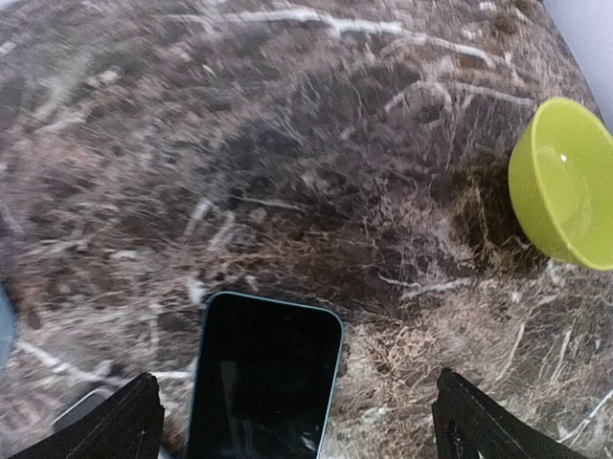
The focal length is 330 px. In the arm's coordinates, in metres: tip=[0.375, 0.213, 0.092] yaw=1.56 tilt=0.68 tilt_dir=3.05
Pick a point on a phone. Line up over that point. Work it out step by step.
Phone: pixel (269, 359)
Spot straight below the gripper: (290, 360)
Error right in the picture ≈ -0.011 m
Error up in the picture ≈ 0.001 m
Picture right, in the arm's axes = (cos(yaw), sin(yaw)) = (cos(1.56), sin(1.56)) = (0.011, 1.000)
Picture up, in the arm's axes = (-sin(yaw), cos(yaw)) = (-1.000, 0.011)
Move = error right * picture right + error up * picture up = -0.011 * (0.011, 1.000) + 0.001 * (-1.000, 0.011) = (-0.001, -0.011) m
Target = tip + move = (0.375, 0.213) + (-0.001, -0.011) = (0.374, 0.202) m
Length of the move = sqrt((-0.001)^2 + (-0.011)^2) = 0.011 m
Lined up before the move (within 0.02 m)? 0.011 < 0.02, so yes
